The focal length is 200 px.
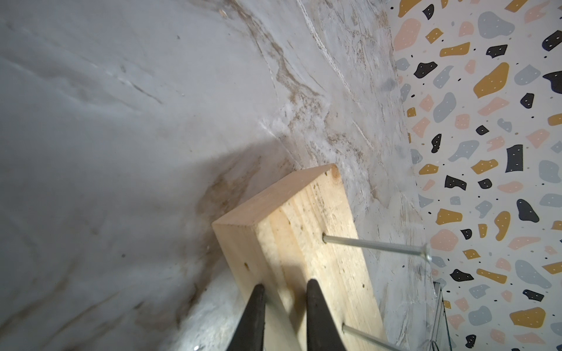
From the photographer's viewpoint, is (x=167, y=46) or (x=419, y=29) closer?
(x=167, y=46)

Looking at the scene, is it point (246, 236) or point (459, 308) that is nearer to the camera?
point (246, 236)

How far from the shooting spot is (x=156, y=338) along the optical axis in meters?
0.083

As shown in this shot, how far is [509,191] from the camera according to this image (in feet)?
1.380

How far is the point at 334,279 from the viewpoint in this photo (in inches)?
4.28

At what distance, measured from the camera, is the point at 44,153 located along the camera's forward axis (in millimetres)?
66

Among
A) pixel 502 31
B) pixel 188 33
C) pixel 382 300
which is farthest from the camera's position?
pixel 502 31

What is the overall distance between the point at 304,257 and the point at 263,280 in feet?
0.069

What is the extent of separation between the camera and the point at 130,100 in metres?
0.085

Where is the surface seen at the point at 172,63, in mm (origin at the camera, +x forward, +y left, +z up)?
(98, 52, 56)

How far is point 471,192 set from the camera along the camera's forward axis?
459mm

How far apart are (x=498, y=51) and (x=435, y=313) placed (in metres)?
0.538

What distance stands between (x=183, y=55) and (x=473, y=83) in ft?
1.899

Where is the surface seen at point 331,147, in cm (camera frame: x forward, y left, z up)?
(19.9, -5.4, 3.3)

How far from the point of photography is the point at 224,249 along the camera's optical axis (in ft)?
0.340

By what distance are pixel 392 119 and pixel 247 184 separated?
0.357 m

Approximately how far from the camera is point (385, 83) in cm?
36.3

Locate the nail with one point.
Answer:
(373,244)
